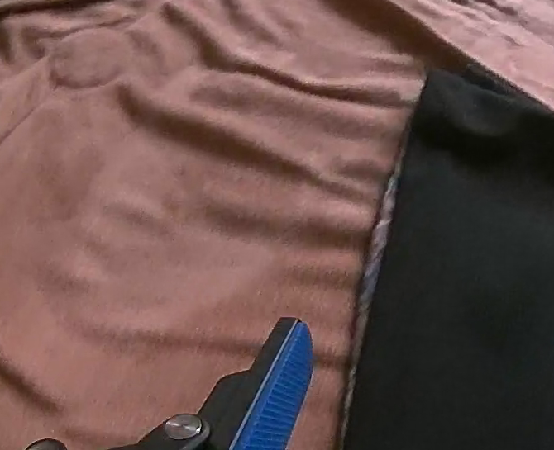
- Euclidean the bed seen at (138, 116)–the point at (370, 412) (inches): 7
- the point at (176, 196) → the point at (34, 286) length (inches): 3
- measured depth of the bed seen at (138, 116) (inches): 10
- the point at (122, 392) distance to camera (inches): 7
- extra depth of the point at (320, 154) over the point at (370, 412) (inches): 3
